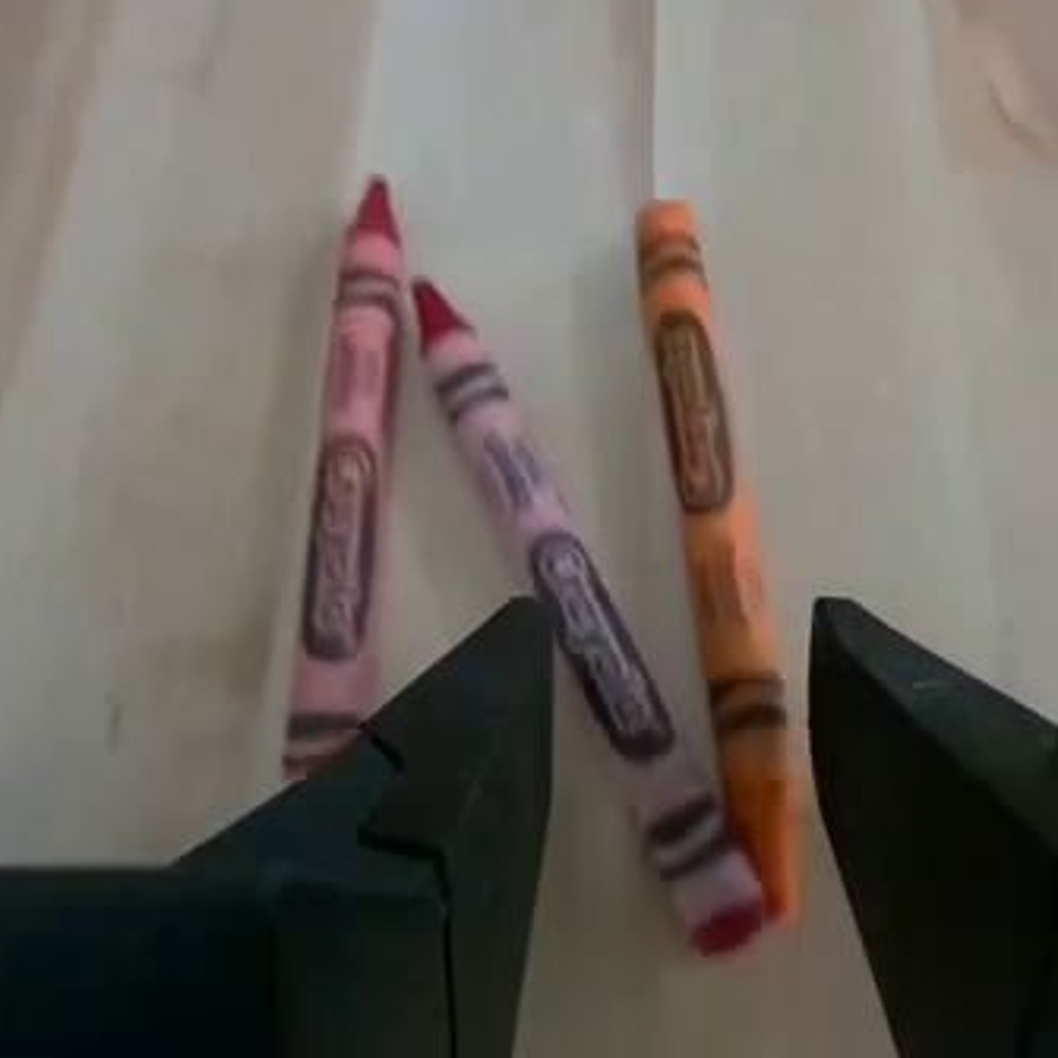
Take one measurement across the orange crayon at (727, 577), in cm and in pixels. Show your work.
True size ≈ 9.3 cm
Edge pixels: (665, 204), (785, 917)
Apparent size = √((785 - 665)² + (917 - 204)²) = 723 px
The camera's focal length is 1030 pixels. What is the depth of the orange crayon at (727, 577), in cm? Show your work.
Depth = focal length × true size / apparent size = 1030 × 9.3 / 723 = 13.2 cm
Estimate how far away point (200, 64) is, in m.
0.165
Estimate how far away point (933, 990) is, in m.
0.078
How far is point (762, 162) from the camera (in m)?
0.153
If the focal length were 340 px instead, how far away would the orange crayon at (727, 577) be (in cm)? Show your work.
Depth = focal length × true size / apparent size = 340 × 9.3 / 723 = 4.4 cm
